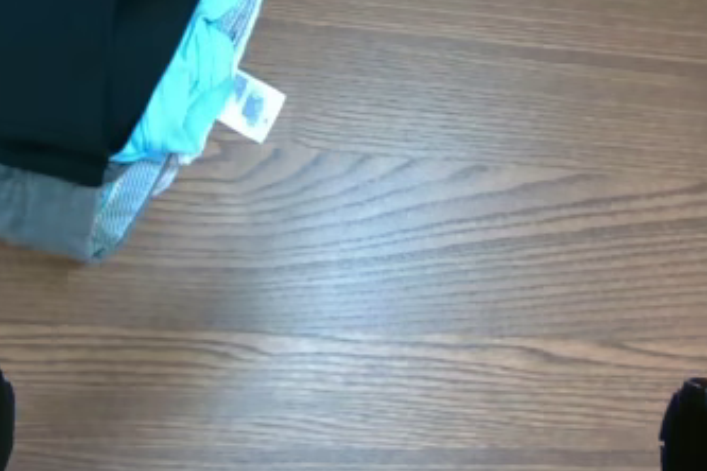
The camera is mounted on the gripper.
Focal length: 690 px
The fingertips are 0.359m off the table.
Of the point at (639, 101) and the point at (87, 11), the point at (639, 101) is lower.
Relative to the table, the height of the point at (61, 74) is 0.136m.
